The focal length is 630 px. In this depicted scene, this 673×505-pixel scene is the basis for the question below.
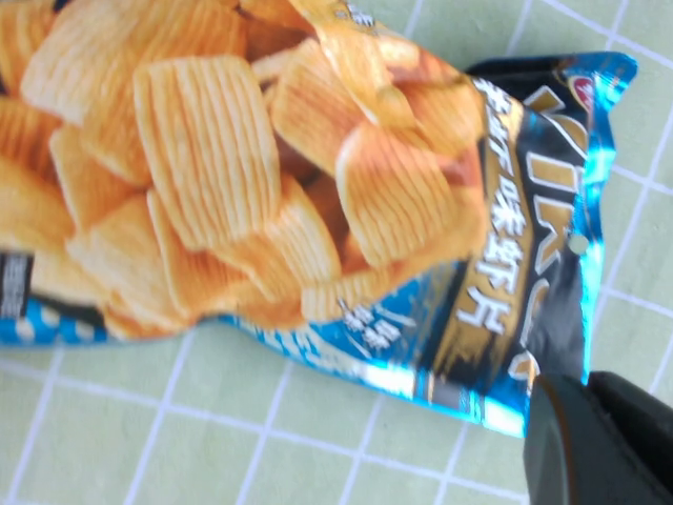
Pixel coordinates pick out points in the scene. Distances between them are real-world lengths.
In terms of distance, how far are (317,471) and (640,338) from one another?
0.526 ft

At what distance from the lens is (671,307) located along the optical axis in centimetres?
29.6

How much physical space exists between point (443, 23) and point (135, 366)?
0.592 feet

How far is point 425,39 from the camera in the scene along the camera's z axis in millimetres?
258

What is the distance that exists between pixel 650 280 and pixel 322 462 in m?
0.17

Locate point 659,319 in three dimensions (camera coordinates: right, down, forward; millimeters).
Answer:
(151, 27, 295)

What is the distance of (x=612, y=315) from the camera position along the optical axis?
0.947 feet

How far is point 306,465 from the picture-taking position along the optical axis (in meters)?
0.25

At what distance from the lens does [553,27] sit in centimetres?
27.1

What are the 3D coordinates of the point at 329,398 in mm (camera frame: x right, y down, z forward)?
(-1, 54, 252)

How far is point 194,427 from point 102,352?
0.144 feet

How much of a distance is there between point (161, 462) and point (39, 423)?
0.04 meters

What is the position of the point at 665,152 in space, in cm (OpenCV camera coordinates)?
(14.8, -4.9, 28.6)

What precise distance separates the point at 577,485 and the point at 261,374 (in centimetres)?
17.7

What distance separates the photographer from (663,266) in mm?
293

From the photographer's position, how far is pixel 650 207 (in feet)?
0.94

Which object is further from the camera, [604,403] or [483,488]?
[483,488]

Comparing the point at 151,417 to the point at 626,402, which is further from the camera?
the point at 151,417

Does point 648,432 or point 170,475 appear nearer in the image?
point 648,432

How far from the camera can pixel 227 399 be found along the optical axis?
241 mm

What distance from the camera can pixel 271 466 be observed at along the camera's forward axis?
24.8cm
